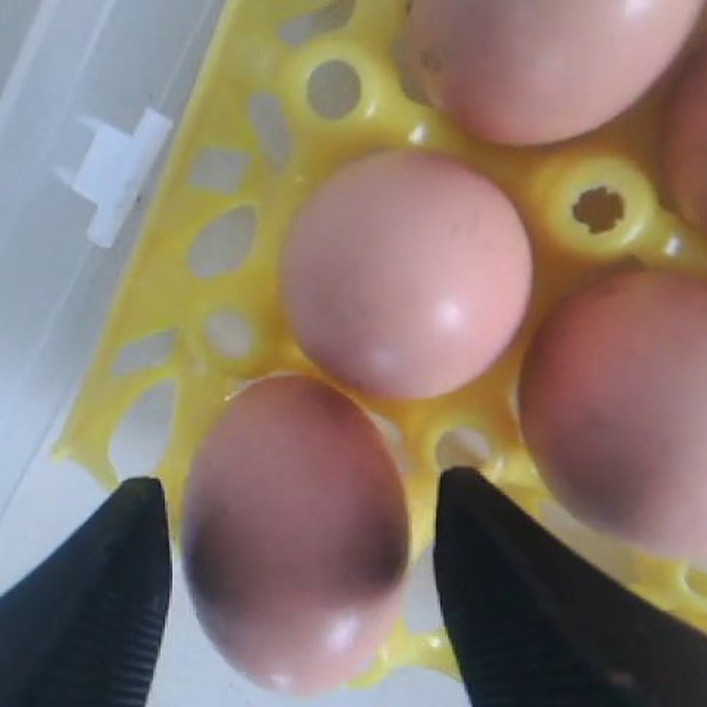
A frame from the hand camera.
Question: I want to know the distance between the gripper fingertips and the brown egg at (295,538). In inches, please. Number only.
Answer: 0.5

